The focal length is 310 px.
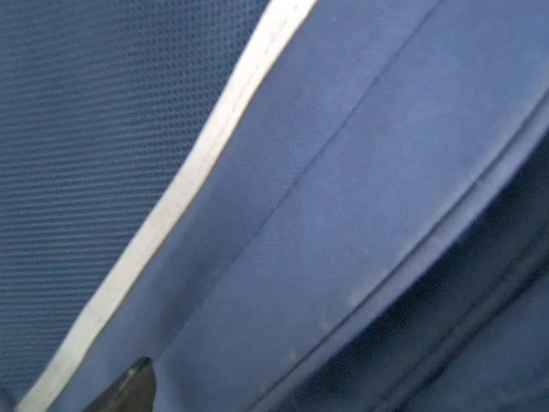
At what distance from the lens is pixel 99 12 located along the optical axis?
0.096 metres

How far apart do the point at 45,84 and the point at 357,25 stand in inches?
3.91

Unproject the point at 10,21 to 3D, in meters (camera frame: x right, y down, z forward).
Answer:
(-0.084, -0.055, 0.105)

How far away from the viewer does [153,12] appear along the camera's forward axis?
91 millimetres

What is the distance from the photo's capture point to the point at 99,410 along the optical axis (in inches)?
2.95

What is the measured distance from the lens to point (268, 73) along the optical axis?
0.088 m

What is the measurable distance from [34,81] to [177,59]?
0.051m

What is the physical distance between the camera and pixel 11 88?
0.109 meters

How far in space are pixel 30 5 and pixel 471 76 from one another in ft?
0.421

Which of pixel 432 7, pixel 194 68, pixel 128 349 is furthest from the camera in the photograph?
pixel 128 349

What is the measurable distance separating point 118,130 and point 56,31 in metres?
0.034

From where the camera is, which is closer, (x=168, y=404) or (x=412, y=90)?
(x=412, y=90)

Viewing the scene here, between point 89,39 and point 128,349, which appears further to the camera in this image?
point 128,349

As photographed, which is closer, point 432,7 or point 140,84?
point 432,7

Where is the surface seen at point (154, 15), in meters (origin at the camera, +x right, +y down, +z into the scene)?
(-0.034, -0.051, 0.091)

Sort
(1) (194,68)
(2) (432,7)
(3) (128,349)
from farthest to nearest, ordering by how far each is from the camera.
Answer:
(3) (128,349) > (1) (194,68) > (2) (432,7)

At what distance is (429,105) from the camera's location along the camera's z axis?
65mm

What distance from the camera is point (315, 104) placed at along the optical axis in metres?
0.080

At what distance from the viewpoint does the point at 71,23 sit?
3.92 inches

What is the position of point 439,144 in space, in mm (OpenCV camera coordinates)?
(36, -12, 64)

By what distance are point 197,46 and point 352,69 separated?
1.79 inches

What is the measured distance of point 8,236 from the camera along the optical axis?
0.120m

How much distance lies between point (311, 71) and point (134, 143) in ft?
0.200
